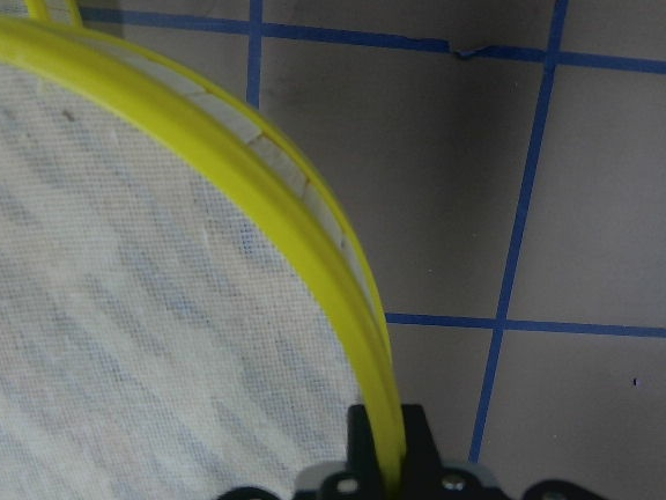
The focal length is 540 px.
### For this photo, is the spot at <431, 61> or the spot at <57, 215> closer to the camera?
That's the spot at <57, 215>.

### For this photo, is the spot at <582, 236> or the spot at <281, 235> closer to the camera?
That's the spot at <281, 235>.

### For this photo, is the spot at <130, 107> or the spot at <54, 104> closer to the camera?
That's the spot at <130, 107>.

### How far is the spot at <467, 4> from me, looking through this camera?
Its depth is about 40.9 centimetres.

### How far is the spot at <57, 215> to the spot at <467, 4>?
I get 35.4 centimetres.

